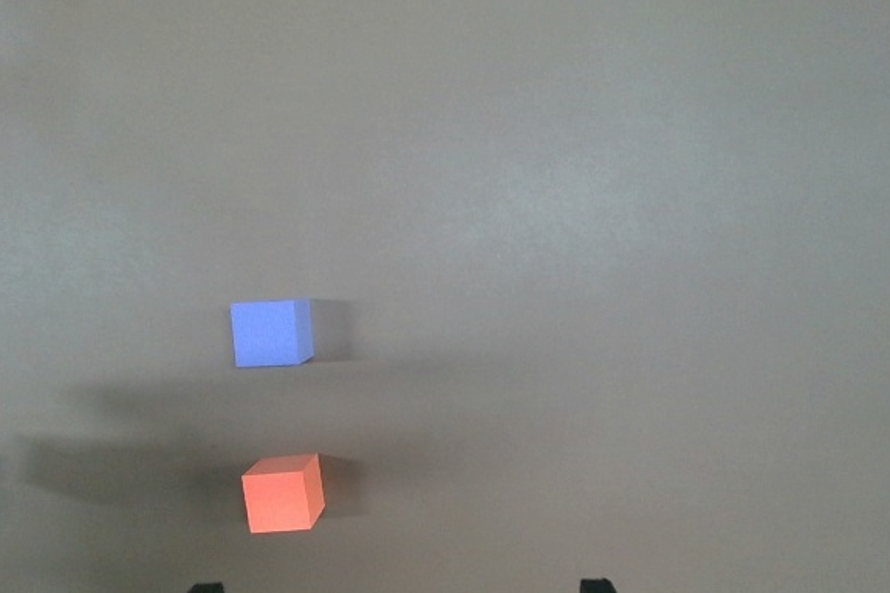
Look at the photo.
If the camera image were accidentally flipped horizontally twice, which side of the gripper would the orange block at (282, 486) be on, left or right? Left
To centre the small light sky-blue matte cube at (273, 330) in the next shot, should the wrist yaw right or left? Left
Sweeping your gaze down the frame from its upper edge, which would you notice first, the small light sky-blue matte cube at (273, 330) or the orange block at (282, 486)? The small light sky-blue matte cube
